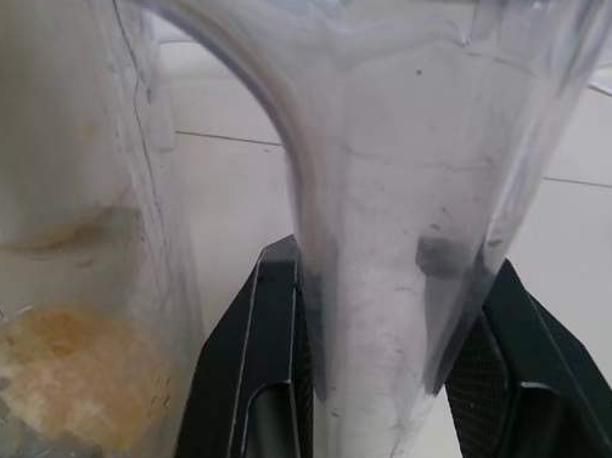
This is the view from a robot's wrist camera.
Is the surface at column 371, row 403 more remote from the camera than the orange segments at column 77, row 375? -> No.
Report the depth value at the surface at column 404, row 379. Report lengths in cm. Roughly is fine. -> 8 centimeters.
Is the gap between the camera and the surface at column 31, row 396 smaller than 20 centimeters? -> Yes.
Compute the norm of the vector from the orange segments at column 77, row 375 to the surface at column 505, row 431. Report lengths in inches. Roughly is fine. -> 4 inches.
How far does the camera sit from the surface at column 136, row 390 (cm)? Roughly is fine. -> 13 centimeters.
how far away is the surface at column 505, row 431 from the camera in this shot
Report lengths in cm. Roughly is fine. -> 6 centimeters.
